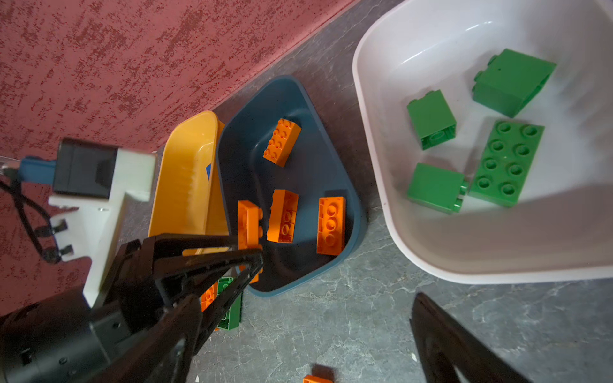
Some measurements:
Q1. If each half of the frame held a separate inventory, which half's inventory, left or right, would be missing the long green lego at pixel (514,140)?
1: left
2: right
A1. 1

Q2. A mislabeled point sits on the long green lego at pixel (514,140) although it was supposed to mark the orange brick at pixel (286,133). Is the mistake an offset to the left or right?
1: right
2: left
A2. 1

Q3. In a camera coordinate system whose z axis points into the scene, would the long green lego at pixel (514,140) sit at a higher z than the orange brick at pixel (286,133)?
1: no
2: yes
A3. 1

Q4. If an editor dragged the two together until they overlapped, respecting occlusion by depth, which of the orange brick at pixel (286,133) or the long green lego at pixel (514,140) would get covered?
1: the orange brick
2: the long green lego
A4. 1

